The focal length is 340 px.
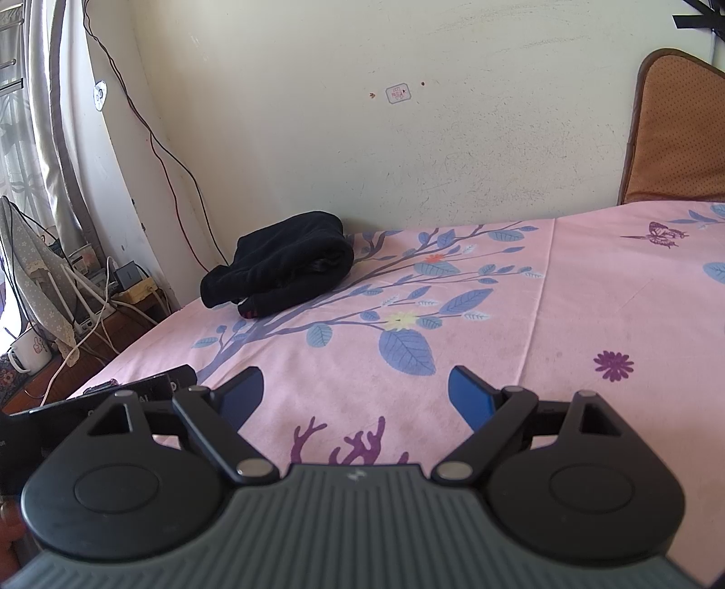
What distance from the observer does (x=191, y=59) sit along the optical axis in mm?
501

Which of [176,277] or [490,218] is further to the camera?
[176,277]

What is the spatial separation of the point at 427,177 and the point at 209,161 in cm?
47.7

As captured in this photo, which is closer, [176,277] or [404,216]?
[404,216]

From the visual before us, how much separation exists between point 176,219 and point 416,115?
56.4cm

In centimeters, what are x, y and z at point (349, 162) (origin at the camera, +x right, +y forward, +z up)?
(-1.8, 46.9, 21.3)

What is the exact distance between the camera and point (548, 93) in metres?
0.283

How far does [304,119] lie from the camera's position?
469 millimetres

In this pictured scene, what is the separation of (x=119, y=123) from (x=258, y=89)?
0.359m

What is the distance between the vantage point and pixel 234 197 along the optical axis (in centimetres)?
63.5

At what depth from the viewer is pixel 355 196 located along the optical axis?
0.493m

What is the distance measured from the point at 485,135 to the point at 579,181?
124 mm

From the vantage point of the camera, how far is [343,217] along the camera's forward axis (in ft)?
1.715

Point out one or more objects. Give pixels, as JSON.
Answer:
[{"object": "brown headboard cushion", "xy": [680, 135]}]

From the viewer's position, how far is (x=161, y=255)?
2.128 ft

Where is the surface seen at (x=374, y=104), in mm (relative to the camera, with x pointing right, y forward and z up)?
(17, 403, 273)

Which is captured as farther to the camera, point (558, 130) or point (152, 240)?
point (152, 240)

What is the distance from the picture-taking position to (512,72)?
0.292m
